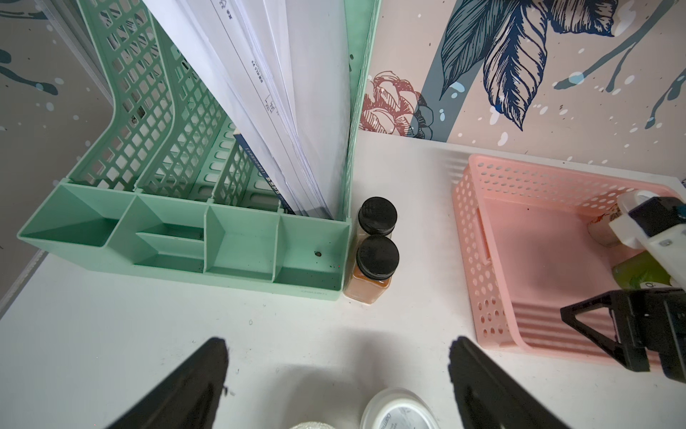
Input: Please tell me the depth of point (180, 356) as seen from the camera.
(a) 27.2 cm
(b) 94.8 cm
(c) 50.8 cm
Output: (a)
Input: Check whether point (354, 362) lies at a greater depth than point (58, 166).
(a) No
(b) Yes
Output: (a)
Input: I'm trying to tell which is farther from the camera, point (322, 211) or point (269, 330).
(a) point (269, 330)
(b) point (322, 211)
Output: (b)
Input: Need the farther of point (253, 379) and point (435, 33) from the camera.
(a) point (253, 379)
(b) point (435, 33)
Output: (b)
Input: Straight-line distance, point (180, 356) to point (435, 33)?
(a) 25.3 cm
(b) 114.5 cm
(c) 53.9 cm
Output: (c)
